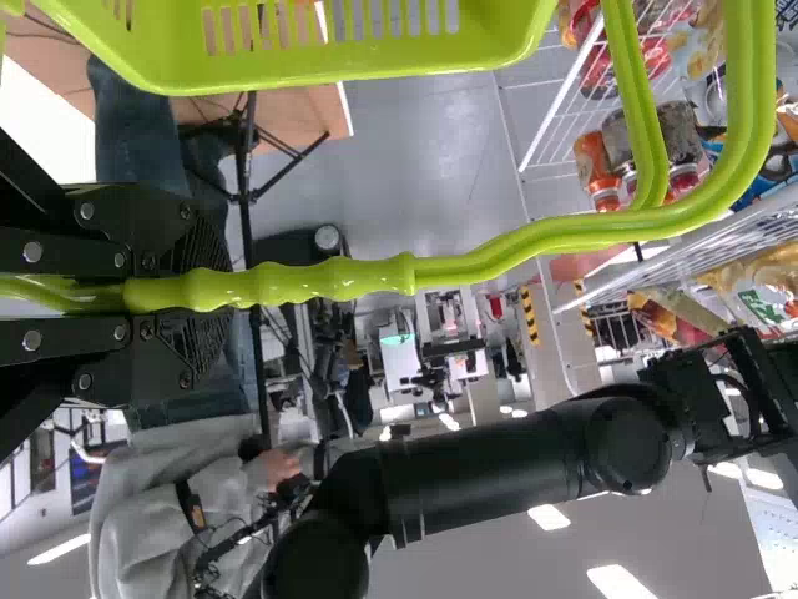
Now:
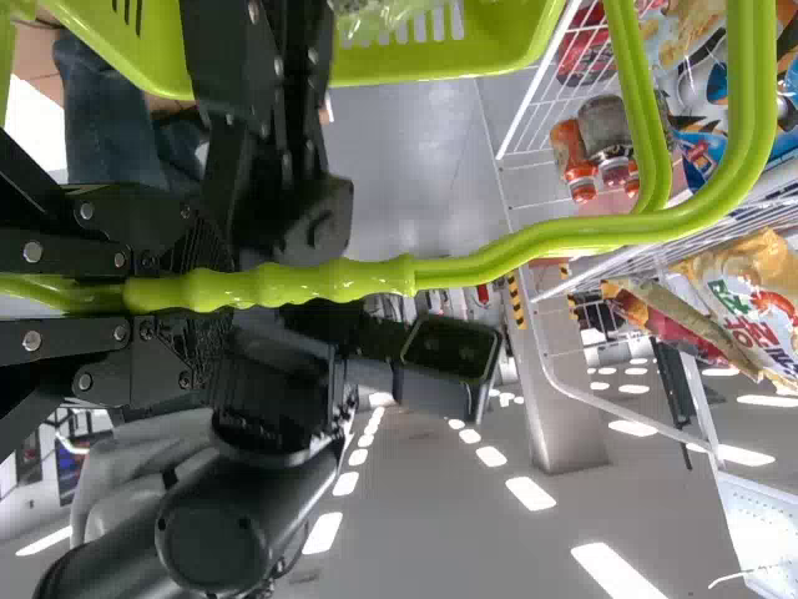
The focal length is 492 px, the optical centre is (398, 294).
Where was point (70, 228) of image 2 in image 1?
on the gripper
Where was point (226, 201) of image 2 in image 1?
moved
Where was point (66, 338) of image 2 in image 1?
on the gripper
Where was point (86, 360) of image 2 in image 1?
on the gripper
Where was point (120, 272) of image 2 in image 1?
on the gripper
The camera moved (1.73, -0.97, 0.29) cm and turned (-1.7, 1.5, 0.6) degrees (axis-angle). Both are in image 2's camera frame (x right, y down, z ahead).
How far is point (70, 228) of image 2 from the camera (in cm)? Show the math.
Same point in image 1: it moves with the camera, so can't triangulate
Depth ≈ 13.0 cm
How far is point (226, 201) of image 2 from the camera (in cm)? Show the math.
Same point in image 1: it moved, so can't triangulate
Depth ≈ 20.2 cm
